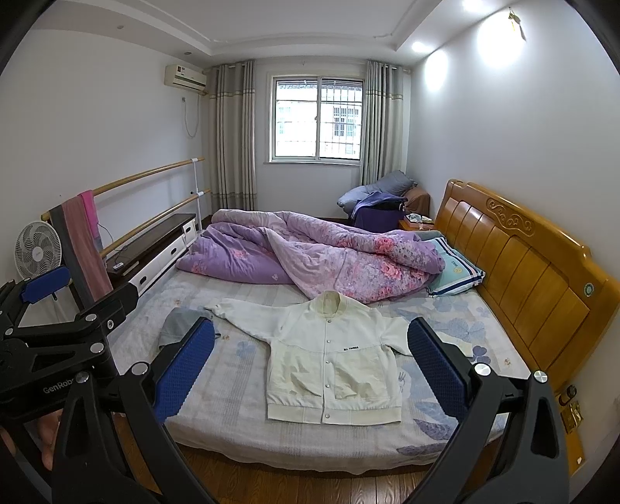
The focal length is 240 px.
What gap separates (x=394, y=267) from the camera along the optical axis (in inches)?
49.33

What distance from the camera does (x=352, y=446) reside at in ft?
1.81

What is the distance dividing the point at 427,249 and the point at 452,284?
27.6 centimetres

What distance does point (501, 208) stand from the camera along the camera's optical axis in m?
1.10

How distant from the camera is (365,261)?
1.32m

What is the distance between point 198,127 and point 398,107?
3.06 metres

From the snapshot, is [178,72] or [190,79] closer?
[178,72]

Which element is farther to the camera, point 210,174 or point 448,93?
point 210,174

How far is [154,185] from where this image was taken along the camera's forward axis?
2321 mm

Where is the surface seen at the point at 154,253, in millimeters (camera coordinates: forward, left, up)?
(2001, 1562, -22)

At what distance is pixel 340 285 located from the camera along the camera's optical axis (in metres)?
1.25

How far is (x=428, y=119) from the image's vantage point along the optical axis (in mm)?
2328

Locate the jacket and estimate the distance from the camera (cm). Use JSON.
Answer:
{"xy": [333, 361], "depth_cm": 86.6}

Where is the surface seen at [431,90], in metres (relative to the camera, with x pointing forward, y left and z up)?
(2.103, -1.438, 1.924)

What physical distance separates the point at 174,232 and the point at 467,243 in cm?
282.0

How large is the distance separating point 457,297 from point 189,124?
3.77 m

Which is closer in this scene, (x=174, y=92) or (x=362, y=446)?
(x=362, y=446)

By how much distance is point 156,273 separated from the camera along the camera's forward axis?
78.82 inches
